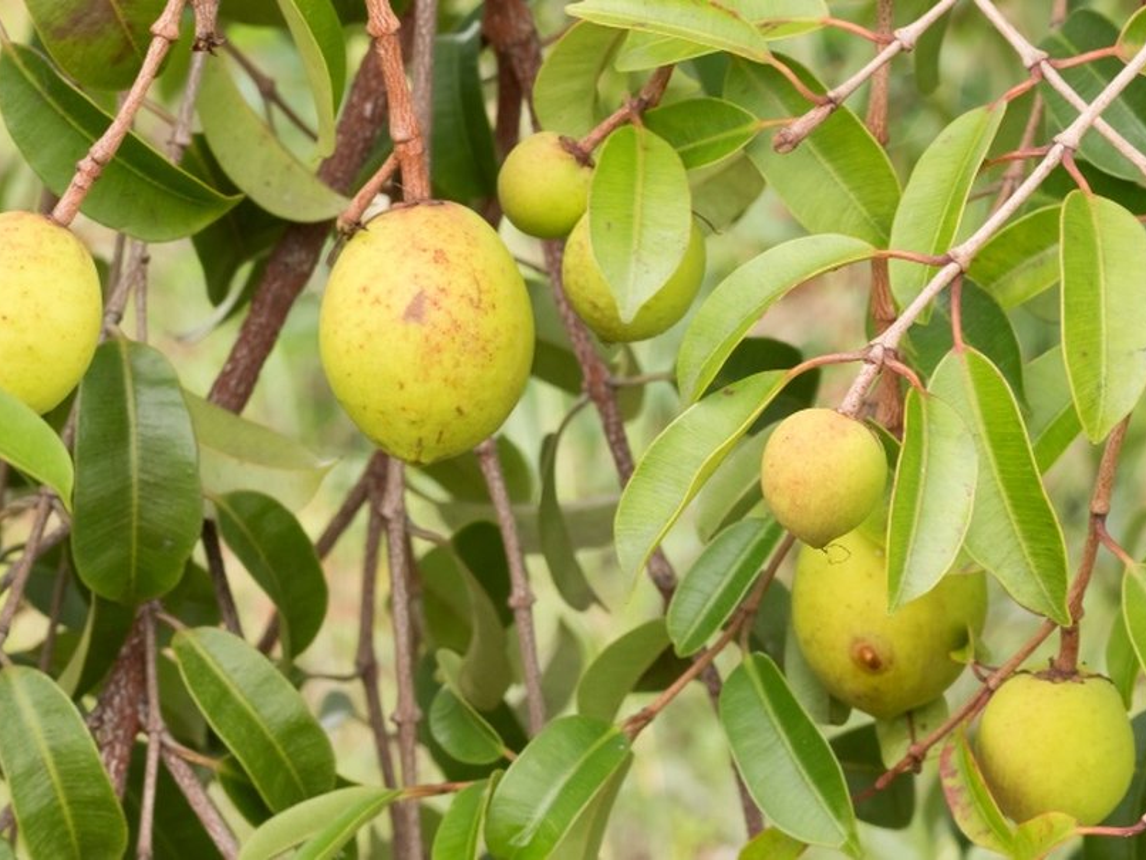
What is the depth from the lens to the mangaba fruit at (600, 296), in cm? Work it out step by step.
Edge pixels: (560, 273), (705, 273)
Actual size parallel to the image plane ≈ 2.8 cm
Size in pixels = 705 − 560 = 145 px
Focal length ≈ 5740 px
Depth = focal length × actual size / size in pixels = 5740 × 2.8 / 145 = 110.8 cm
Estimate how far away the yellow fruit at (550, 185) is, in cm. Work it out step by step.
Edge pixels: (545, 131), (544, 240)
Actual size parallel to the image plane ≈ 2.1 cm
Size in pixels = √((545 − 544)² + (240 − 131)²) = 109 px
Depth = focal length × actual size / size in pixels = 5740 × 2.1 / 109 = 110.6 cm
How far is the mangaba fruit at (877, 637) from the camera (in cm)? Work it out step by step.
Edge pixels: (791, 615), (985, 615)
Actual size parallel to the image plane ≈ 3.8 cm
Size in pixels = 985 − 791 = 194 px
Depth = focal length × actual size / size in pixels = 5740 × 3.8 / 194 = 112.4 cm
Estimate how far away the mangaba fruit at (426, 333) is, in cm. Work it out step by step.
Edge pixels: (426, 201), (426, 464)
Actual size parallel to the image plane ≈ 4.8 cm
Size in pixels = 464 − 201 = 263 px
Depth = focal length × actual size / size in pixels = 5740 × 4.8 / 263 = 104.8 cm
